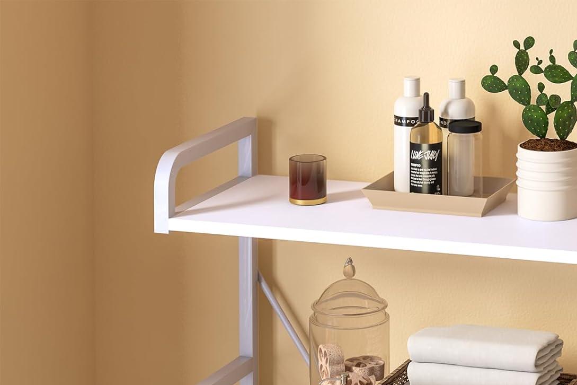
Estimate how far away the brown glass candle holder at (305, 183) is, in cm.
389.2
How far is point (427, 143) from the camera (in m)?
3.790
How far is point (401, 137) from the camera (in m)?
3.825
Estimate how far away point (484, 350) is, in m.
3.741
